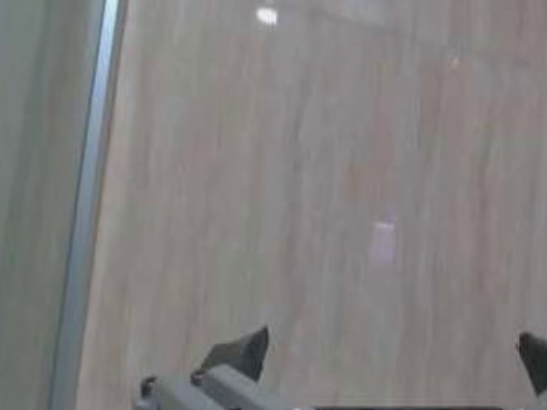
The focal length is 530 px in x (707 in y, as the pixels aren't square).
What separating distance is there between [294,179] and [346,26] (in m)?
0.240

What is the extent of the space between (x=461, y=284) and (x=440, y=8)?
1.340 feet

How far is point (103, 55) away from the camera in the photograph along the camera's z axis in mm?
921

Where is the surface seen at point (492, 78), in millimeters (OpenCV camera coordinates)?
(460, -200, 1040)

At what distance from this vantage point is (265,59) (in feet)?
3.419

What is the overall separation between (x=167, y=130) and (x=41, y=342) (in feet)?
1.058

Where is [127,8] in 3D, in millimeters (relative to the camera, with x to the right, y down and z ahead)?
(-247, -257, 969)

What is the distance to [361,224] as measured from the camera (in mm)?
1014

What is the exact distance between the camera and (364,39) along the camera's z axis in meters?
0.982

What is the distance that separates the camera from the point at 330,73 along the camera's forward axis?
1048 mm

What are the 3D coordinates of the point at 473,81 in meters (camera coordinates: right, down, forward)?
(0.417, -0.194, 1.044)

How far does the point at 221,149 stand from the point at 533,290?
65.5cm

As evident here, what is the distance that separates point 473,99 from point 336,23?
1.046ft

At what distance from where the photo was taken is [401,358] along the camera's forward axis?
98.5 cm

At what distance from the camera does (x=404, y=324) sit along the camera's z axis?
0.989 metres

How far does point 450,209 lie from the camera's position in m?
1.008

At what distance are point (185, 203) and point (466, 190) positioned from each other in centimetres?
54.5

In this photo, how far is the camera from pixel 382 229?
3.318 ft
